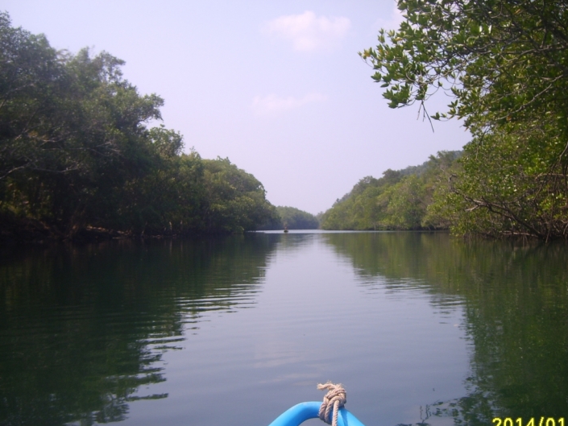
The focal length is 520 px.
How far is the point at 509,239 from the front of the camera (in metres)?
29.1

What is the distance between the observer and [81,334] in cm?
669

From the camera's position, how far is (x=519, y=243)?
25700mm

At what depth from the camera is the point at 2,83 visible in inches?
699

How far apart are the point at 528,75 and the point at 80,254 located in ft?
61.2

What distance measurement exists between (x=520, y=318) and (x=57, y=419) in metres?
6.04

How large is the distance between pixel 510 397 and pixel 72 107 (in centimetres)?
2147

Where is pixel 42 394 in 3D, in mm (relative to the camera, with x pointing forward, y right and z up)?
(4561, -2107, -1581)

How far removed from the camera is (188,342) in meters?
6.29

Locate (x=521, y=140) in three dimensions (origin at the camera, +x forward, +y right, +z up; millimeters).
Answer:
(14027, 6544, 1996)

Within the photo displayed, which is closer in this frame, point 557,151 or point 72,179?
point 557,151

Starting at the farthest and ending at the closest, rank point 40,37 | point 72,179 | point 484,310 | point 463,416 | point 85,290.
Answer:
point 72,179 → point 40,37 → point 85,290 → point 484,310 → point 463,416

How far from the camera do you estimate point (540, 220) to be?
1992 cm

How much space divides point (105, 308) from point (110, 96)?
25048 mm

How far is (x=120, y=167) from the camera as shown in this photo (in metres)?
28.0

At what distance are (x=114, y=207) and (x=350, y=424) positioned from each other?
98.3 ft

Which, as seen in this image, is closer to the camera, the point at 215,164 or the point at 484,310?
the point at 484,310

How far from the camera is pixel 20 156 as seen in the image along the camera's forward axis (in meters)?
18.3

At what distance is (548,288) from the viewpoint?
998cm

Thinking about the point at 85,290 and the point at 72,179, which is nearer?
the point at 85,290

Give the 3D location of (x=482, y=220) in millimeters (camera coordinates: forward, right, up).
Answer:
(24080, 9348, -343)

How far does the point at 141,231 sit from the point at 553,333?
121ft

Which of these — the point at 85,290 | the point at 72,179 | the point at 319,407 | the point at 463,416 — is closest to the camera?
the point at 319,407
